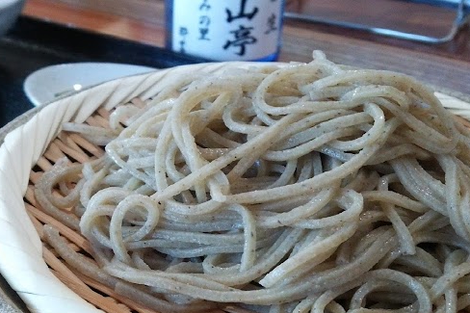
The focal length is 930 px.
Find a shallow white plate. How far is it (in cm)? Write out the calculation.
Pixel: (73, 78)
Edges: (23, 89), (154, 67)
Apparent size = sqrt((154 - 23)^2 + (89 - 67)^2) = 133 px
True size ≈ 7.6 cm
Distance from the camera = focal length * true size / apparent size = 930 * 7.6 / 133 = 53.1 cm
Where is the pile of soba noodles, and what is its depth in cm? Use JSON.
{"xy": [309, 211], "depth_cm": 33.4}
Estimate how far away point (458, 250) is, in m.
0.36
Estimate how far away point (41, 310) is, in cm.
29.6
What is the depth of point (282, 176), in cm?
35.1
